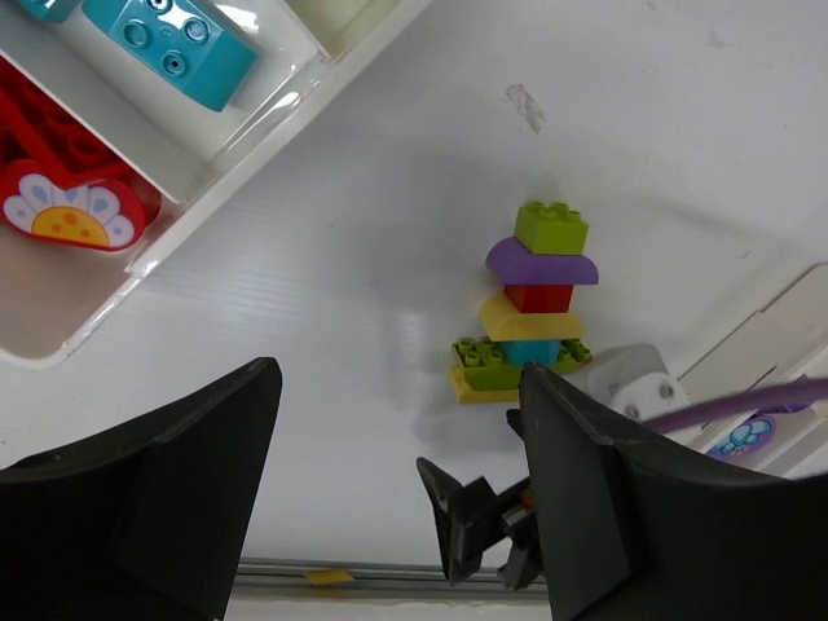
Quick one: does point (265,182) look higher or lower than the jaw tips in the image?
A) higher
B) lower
A) higher
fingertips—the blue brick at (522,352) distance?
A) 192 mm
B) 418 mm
A) 192 mm
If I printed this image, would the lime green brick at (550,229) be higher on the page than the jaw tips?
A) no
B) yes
B) yes
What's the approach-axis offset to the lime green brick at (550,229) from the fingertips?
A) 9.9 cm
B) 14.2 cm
B) 14.2 cm
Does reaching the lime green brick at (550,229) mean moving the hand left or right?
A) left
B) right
B) right
